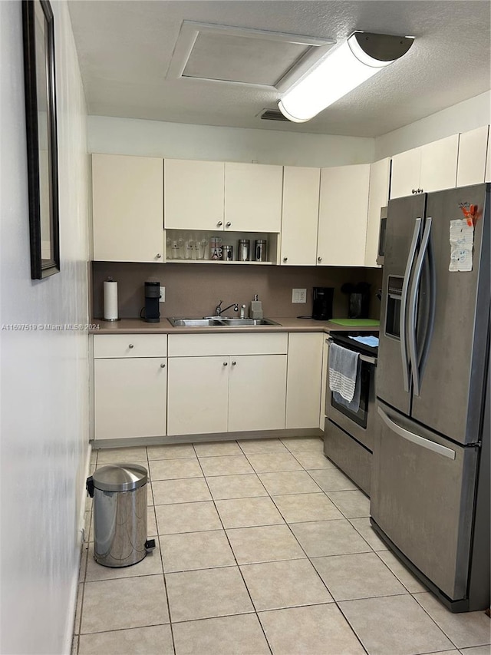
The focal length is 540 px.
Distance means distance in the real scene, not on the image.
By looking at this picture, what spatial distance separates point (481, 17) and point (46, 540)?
2.63 m

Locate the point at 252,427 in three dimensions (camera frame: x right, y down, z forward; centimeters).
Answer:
(5, 78, 420)

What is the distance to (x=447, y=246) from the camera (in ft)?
7.55

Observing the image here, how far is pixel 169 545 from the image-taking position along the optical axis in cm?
272

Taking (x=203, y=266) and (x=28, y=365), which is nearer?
(x=28, y=365)

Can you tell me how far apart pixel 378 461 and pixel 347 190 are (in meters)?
2.25

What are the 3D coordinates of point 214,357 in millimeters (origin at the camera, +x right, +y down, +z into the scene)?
(-232, 224, 4039)

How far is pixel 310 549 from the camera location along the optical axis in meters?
2.73

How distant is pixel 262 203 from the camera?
4242 mm

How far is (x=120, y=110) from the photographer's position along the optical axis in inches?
157

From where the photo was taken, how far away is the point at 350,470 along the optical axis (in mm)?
3525

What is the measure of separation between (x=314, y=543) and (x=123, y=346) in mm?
1902

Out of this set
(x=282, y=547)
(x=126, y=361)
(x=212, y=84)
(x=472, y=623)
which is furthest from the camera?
(x=126, y=361)

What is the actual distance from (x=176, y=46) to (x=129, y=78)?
65 centimetres

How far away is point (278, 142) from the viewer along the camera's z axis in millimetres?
4531

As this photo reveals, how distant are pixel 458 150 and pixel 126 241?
2.34m

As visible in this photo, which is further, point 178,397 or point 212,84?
point 178,397

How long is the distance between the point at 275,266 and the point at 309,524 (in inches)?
93.6

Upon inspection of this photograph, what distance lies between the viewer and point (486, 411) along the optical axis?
218 cm

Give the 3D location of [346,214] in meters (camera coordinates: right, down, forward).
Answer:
(0.80, -0.89, 4.27)

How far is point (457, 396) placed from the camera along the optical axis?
2223 mm

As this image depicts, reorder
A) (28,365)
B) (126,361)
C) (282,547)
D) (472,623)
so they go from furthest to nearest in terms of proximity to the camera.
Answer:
(126,361) > (282,547) > (472,623) > (28,365)

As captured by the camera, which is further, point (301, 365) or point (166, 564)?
point (301, 365)
